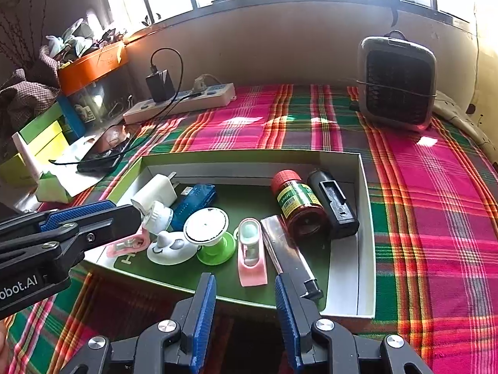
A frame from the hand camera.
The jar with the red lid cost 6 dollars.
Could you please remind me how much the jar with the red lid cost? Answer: 6 dollars
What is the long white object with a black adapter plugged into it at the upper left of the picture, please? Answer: A power strip
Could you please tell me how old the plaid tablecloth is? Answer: I can't tell from the photo.
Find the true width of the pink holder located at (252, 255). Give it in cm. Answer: 1.8 cm
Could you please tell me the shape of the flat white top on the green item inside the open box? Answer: The flat white top is round.
